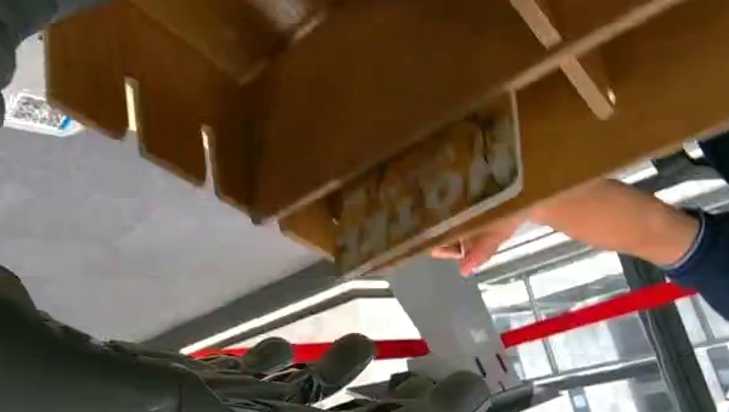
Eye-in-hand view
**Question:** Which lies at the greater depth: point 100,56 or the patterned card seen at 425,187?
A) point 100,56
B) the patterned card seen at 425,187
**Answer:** A)

